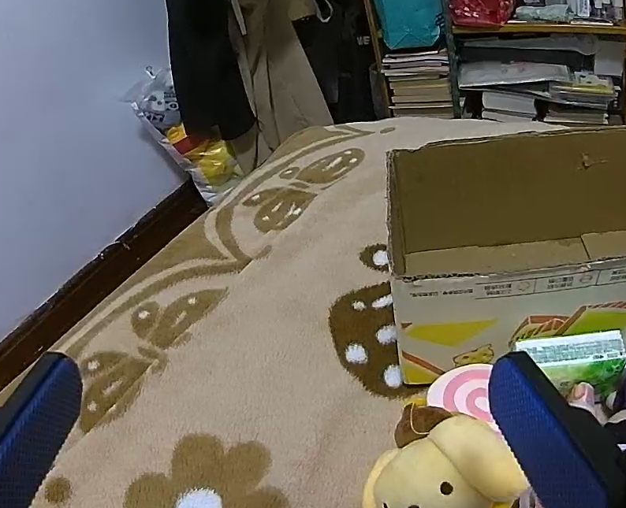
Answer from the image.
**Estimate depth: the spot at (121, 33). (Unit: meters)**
It's roughly 1.146 m from the lens.

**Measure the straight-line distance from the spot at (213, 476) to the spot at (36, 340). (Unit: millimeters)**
Straight line: 1014 mm.

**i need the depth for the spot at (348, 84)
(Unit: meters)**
1.287 m or so.

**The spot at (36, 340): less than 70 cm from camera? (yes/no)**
No

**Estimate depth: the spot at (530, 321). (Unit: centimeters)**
Maybe 27.5 cm.

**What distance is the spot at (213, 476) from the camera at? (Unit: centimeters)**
The depth is 30.2 cm.

